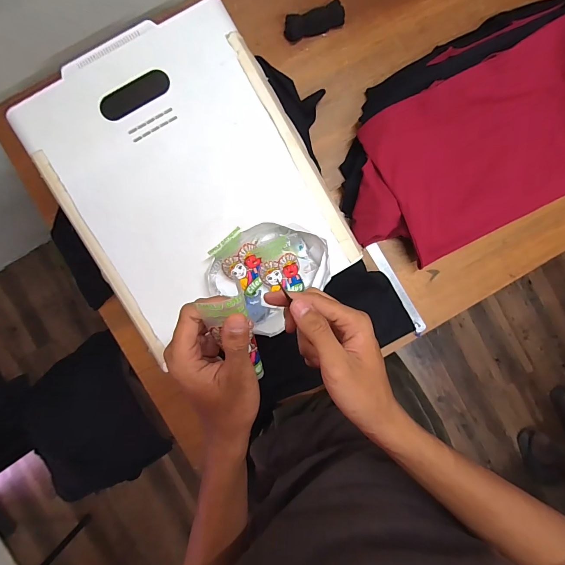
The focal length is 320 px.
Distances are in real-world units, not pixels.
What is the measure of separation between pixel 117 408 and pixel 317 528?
101.2 centimetres

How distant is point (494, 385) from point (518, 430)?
25.5 centimetres

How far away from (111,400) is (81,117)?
0.91 m

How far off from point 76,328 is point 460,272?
1.55 metres

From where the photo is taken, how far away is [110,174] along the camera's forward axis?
53.4 centimetres

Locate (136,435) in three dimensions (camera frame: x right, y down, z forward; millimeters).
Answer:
(-497, 519, 1096)

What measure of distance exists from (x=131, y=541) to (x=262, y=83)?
196.4 centimetres

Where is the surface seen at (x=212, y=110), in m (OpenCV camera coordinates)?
(-0.118, -0.289, 0.543)

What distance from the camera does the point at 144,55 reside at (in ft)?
1.77

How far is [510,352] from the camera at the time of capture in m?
1.52

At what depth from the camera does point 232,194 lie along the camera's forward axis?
0.56 metres

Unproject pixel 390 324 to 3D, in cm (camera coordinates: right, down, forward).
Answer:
(24.5, 9.3, 72.9)

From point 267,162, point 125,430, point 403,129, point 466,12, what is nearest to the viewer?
point 267,162

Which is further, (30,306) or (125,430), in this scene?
(30,306)

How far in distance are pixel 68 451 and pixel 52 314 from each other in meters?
0.70

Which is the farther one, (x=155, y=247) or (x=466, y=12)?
(x=466, y=12)

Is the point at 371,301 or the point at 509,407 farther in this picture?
the point at 509,407

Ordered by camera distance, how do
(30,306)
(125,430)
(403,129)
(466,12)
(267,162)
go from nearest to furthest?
(267,162) → (403,129) → (466,12) → (125,430) → (30,306)

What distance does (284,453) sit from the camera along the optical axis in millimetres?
474

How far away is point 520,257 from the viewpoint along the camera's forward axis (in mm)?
735

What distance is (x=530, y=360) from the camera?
1.53 metres

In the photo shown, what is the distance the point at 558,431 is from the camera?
5.047 ft

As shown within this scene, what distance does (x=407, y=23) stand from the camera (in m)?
0.73
